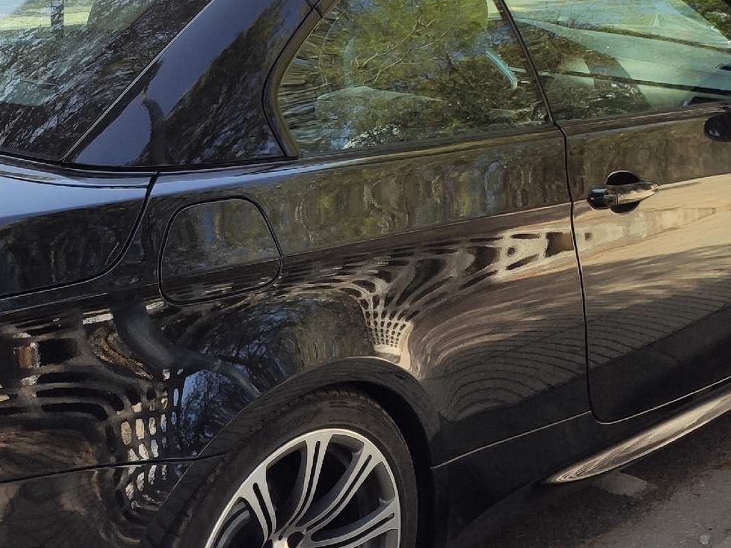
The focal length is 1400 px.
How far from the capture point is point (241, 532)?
255 centimetres

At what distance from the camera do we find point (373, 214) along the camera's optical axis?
107 inches

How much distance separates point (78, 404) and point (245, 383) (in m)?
0.33

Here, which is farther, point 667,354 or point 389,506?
point 667,354

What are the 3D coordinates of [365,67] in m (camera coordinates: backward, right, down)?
(-2.84, 0.00, -0.41)

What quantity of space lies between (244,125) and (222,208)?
0.20 metres

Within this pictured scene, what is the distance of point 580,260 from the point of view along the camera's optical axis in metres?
3.22

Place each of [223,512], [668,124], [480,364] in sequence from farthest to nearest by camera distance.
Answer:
[668,124], [480,364], [223,512]

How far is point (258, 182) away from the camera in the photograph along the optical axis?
249cm

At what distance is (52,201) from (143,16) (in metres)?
0.58

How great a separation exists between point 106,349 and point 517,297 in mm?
1129

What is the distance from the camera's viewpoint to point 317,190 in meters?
2.60

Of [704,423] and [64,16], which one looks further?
[704,423]

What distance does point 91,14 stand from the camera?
2686 mm

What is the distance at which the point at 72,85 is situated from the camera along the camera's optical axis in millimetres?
2504

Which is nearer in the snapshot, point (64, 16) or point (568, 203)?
point (64, 16)

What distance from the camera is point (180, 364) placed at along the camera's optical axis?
7.52ft

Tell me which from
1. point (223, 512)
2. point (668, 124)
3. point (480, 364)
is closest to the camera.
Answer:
point (223, 512)

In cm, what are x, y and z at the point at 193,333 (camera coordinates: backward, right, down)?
(-232, -29, 10)

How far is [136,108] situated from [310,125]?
0.38m

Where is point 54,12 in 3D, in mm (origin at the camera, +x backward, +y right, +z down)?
(-2721, -608, -513)

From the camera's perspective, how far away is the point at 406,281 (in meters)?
2.76

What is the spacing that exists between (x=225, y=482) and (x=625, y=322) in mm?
1351
